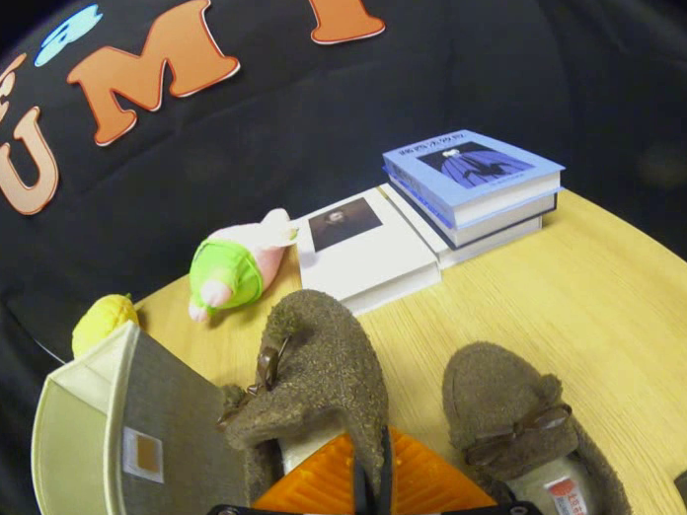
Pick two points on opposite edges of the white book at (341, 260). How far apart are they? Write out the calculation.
Actual size ≈ 16.1 cm
Edges: (301, 277), (414, 231)
Size in pixels = √((414 - 301)² + (277 - 231)²) = 122 px
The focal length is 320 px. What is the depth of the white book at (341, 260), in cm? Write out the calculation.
Depth = focal length × actual size / size in pixels = 320 × 16.1 / 122 = 42.2 cm
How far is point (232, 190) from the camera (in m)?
0.628
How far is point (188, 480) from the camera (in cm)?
16.9
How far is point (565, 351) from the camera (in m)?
0.250
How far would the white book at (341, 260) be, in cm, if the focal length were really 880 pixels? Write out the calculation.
Depth = focal length × actual size / size in pixels = 880 × 16.1 / 122 = 116.1 cm
